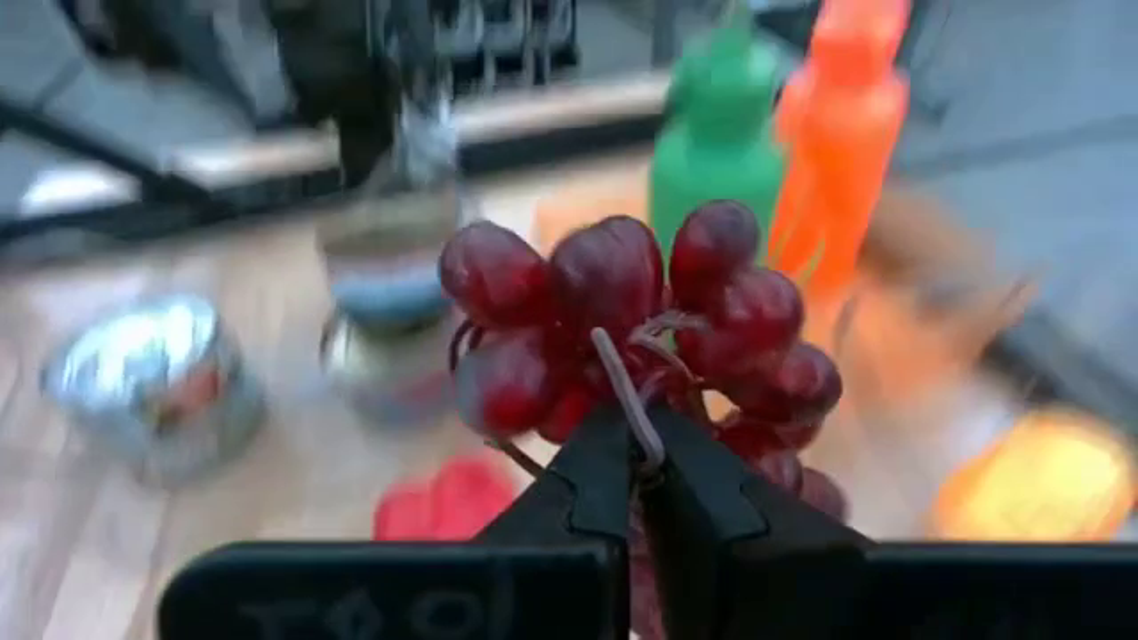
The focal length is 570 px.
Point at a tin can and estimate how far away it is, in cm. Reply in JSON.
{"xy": [148, 381], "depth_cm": 29.0}
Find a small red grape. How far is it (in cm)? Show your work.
Pixel: (491, 267)
Endpoints: (453, 236), (540, 323)
Span in pixels = sqrt((540 - 453)**2 + (323 - 236)**2) = 123 px
Actual span ~ 2.7 cm
Distance from the camera = focal length * actual span / span in pixels = 570 * 2.7 / 123 = 12.5 cm
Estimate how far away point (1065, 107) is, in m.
2.28
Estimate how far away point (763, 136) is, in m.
0.29
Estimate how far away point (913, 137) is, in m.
2.17
